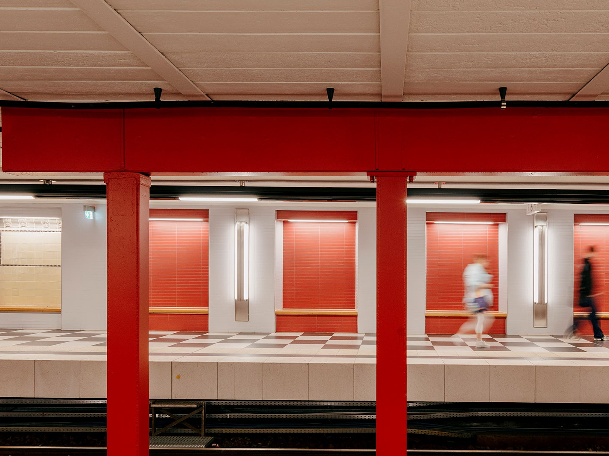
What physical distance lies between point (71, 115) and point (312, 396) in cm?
503

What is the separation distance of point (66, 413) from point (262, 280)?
5.56 meters

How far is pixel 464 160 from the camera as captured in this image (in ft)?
13.3

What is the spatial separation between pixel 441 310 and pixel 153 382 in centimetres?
693

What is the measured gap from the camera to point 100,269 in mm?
13615

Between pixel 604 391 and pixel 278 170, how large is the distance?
6047 mm

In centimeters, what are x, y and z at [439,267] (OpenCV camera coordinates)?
(336, 98, 1230)

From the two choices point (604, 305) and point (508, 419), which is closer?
point (508, 419)

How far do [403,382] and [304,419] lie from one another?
12.9 feet

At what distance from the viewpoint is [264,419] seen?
7.70 metres

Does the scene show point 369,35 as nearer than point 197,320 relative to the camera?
Yes

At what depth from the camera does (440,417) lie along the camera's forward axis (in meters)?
7.32

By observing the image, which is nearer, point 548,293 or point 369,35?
point 369,35

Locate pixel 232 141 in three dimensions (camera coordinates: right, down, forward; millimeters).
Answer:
(-549, -686, 4414)

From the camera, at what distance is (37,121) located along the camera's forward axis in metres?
4.67

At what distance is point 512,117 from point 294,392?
5.41m

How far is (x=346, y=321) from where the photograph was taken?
12651mm

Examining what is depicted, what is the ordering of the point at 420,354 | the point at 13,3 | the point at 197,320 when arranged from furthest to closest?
the point at 197,320 → the point at 420,354 → the point at 13,3

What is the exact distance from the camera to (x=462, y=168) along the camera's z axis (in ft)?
13.4

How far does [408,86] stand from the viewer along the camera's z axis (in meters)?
3.98

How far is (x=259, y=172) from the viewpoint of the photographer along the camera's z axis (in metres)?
4.44

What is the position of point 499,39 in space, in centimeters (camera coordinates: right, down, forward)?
(119, -114, 307)

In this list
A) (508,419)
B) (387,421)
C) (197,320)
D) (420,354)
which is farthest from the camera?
(197,320)
